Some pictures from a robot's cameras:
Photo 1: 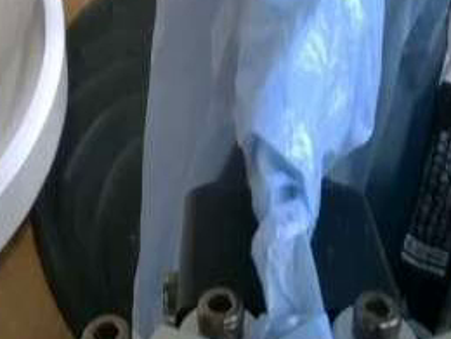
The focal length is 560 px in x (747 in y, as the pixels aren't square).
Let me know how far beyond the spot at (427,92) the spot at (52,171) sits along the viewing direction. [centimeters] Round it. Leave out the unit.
27
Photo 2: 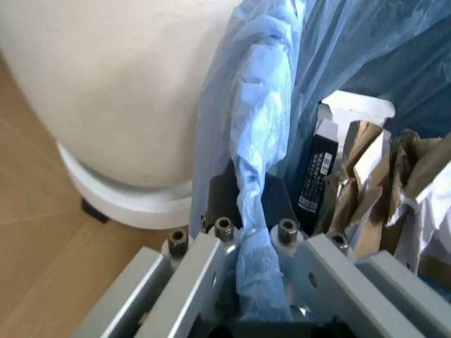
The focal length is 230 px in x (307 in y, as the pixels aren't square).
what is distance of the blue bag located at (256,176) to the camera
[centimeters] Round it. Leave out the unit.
11
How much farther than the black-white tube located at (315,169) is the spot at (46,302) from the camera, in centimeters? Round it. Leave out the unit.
18
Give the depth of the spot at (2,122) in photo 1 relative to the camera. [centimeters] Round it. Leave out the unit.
38
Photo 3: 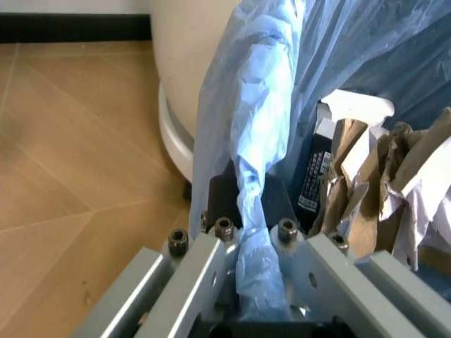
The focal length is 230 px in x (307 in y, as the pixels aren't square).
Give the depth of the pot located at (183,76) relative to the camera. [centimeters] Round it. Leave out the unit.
32
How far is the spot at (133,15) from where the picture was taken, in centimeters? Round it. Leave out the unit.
65
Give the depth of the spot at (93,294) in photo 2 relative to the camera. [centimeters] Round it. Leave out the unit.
39
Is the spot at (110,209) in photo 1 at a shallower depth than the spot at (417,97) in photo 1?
No
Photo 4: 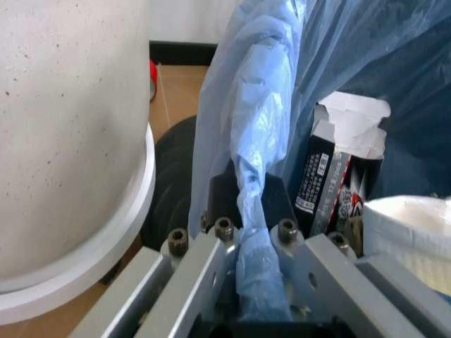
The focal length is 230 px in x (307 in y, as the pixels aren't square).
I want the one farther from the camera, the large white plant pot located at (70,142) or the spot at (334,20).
large white plant pot located at (70,142)
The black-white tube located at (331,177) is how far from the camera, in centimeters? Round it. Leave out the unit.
19
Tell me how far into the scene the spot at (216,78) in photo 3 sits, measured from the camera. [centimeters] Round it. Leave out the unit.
14
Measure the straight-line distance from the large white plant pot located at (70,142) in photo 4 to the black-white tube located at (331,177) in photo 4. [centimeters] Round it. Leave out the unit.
23
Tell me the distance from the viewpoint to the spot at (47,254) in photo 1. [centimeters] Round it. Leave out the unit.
44
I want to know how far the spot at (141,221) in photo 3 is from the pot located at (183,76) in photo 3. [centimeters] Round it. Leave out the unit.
24
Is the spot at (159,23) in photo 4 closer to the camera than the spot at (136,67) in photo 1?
No
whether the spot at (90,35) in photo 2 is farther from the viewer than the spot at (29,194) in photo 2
No
